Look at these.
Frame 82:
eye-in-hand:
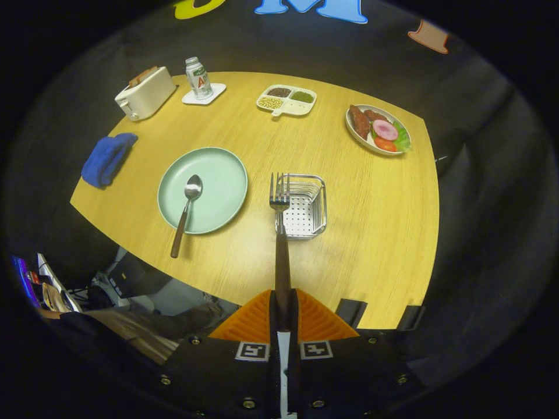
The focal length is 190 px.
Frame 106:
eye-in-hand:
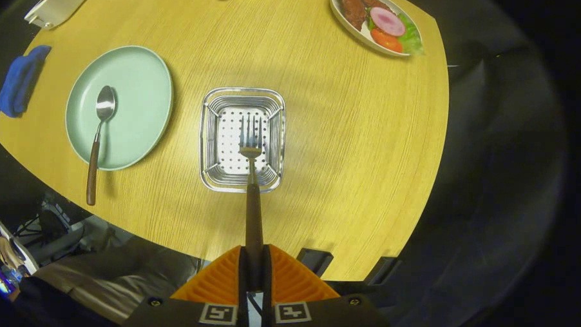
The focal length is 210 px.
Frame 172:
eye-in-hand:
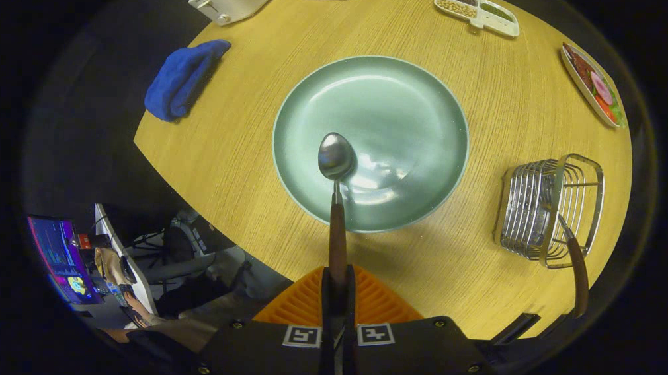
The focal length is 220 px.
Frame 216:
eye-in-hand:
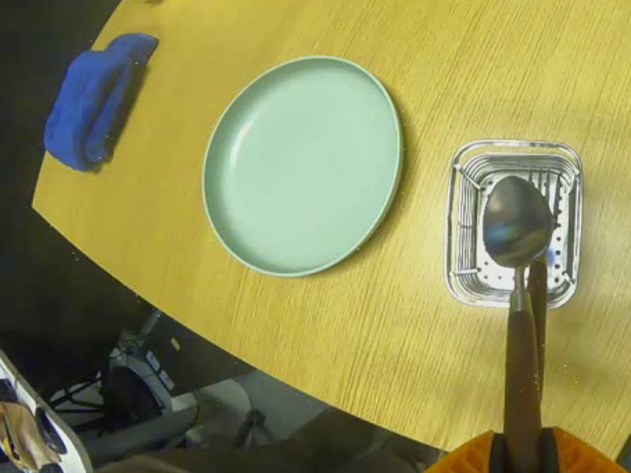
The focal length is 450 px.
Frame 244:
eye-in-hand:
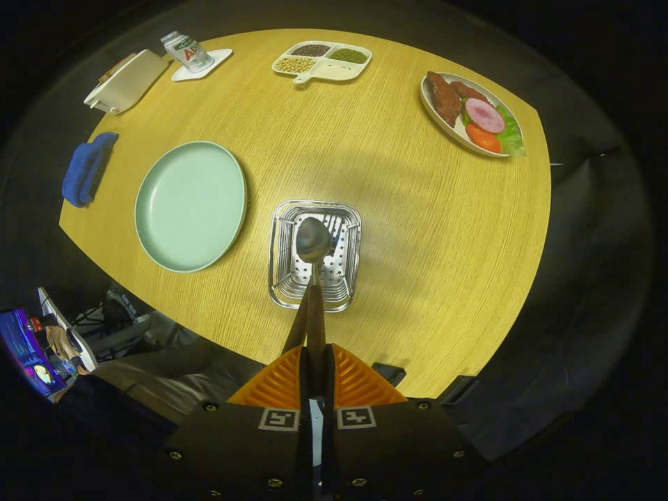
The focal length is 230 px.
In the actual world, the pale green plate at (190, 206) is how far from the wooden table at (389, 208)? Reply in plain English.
Close to 11.2 inches.
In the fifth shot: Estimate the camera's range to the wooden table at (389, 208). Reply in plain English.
The depth is 11.3 inches.
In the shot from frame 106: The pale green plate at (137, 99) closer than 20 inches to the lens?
Yes
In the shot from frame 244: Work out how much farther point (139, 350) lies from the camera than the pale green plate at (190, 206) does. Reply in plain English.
My estimate is 30.1 inches.
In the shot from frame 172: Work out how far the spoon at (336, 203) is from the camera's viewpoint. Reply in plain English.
Close to 7.4 inches.
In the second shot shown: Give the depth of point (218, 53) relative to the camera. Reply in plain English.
Point (218, 53) sits about 10.2 inches away.
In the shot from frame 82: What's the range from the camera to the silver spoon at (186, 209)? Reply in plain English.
The silver spoon at (186, 209) sits about 13.7 inches away.
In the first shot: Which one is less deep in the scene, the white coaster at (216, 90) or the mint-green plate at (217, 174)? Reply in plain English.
The mint-green plate is in front.
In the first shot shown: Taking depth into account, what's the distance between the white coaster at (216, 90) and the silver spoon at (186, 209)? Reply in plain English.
About 19.0 inches apart.
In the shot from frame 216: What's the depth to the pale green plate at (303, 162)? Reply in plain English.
16.3 inches or so.
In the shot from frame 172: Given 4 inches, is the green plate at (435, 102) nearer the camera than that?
No
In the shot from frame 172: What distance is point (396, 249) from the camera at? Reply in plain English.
Estimated at 8.7 inches.
